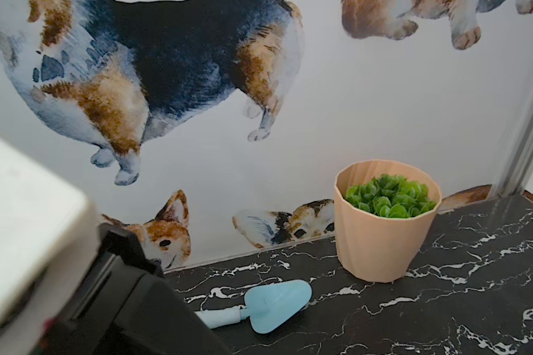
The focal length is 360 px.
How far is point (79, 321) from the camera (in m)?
0.11
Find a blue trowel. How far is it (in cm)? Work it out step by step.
Location: (262, 305)
Endpoints: (222, 326), (311, 288)
Apparent span = sqrt((311 - 222)^2 + (326 - 288)^2) = 97 px
True span ≈ 12.2 cm
Depth = focal length * true span / apparent span = 360 * 12.2 / 97 = 45.3 cm
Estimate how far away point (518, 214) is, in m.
0.60
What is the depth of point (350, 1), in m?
0.44
